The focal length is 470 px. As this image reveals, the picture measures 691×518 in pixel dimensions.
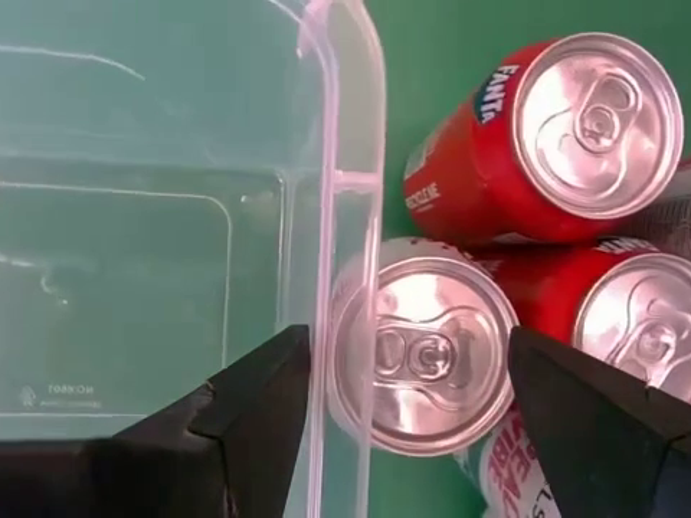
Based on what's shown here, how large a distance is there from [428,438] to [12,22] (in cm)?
25.0

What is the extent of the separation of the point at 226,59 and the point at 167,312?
0.124m

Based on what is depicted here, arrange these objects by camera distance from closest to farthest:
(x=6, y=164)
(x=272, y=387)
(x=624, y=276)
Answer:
(x=272, y=387) < (x=624, y=276) < (x=6, y=164)

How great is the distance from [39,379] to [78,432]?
0.100ft

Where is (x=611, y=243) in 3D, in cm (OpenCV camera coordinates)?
(7.9, -0.4, 13.3)

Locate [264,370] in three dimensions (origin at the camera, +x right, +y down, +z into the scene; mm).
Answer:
(-14, 19, 80)

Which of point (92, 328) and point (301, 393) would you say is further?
point (92, 328)

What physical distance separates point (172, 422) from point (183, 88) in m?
0.201

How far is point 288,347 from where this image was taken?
9.1 centimetres

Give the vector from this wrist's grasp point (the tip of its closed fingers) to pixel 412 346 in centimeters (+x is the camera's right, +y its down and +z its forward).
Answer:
(0.1, 0.2, 0.7)

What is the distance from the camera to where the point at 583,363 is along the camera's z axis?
0.081 metres

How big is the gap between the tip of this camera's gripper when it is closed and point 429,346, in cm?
0.9

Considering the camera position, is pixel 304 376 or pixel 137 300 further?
pixel 137 300

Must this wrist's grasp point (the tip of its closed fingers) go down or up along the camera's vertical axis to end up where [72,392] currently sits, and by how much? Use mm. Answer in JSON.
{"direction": "down", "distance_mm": 42}

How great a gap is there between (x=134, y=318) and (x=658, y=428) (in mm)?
218

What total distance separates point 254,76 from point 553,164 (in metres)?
0.158

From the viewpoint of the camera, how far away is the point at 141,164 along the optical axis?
226 mm

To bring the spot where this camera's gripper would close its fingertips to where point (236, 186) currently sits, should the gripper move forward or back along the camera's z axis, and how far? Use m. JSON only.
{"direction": "forward", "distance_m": 0.122}

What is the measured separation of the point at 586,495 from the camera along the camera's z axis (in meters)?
0.074

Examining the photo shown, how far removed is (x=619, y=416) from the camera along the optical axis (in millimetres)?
64

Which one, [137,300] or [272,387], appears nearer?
[272,387]

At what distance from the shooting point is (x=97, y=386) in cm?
22.4

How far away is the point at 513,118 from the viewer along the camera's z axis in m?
0.122

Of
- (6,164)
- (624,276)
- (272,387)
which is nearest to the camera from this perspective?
(272,387)

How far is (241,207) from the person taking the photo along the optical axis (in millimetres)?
230

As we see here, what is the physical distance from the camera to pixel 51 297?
22.2 cm

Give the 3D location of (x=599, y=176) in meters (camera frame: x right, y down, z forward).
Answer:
(0.068, -0.022, 0.121)
